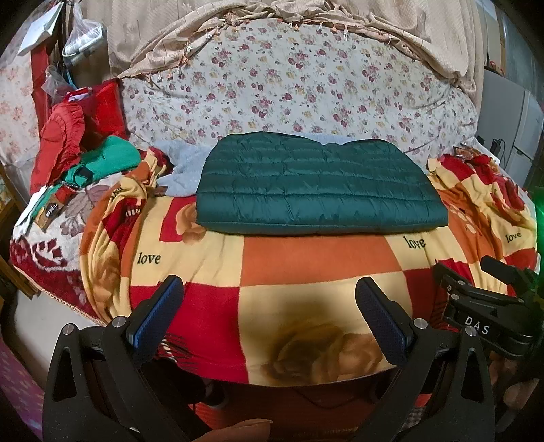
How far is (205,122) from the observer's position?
59.9cm

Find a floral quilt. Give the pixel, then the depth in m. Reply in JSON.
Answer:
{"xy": [299, 85], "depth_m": 0.557}

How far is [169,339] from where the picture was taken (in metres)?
0.245

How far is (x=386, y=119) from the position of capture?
0.578m

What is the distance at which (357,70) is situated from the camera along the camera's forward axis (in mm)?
523

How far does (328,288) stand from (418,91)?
0.803 m

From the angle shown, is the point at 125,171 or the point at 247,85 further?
the point at 247,85

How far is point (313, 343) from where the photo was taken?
0.244m

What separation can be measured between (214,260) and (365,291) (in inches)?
9.72

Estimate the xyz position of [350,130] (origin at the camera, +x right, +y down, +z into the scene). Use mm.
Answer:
(255, -294, 583)

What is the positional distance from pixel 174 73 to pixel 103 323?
0.764 meters

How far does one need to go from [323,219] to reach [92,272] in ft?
1.311

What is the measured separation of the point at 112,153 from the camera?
1.532 ft

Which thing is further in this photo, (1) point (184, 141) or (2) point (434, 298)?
(1) point (184, 141)

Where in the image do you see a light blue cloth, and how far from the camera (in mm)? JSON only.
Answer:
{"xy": [180, 159], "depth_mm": 551}

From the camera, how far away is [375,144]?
0.448 m

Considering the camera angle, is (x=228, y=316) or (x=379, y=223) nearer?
(x=228, y=316)

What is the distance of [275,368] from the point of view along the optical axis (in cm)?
24.9

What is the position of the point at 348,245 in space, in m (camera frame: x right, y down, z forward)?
(0.130, 0.038, 0.326)

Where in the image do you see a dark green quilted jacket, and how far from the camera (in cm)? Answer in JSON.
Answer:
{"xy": [316, 185], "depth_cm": 30.7}
